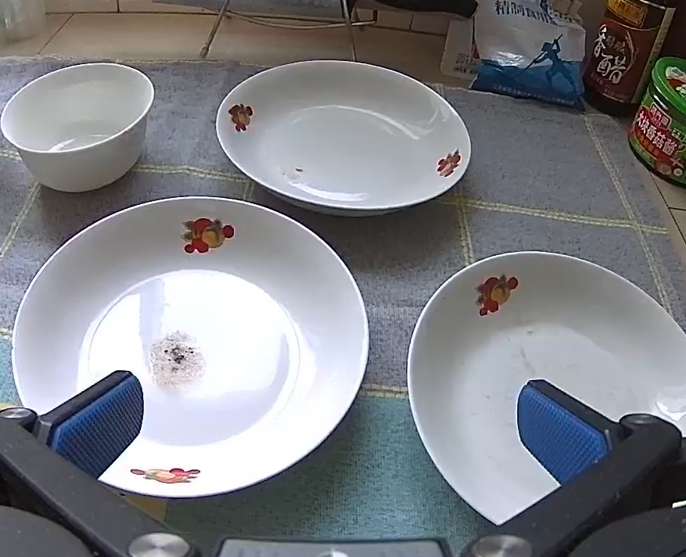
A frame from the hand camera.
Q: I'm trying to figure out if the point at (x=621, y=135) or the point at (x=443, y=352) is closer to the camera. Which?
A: The point at (x=443, y=352).
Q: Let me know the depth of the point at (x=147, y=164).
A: 404 mm.
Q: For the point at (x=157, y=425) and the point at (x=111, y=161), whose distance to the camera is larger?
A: The point at (x=111, y=161).
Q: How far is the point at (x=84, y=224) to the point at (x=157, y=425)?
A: 161 mm.
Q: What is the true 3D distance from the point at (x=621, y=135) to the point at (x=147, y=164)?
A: 429 mm.
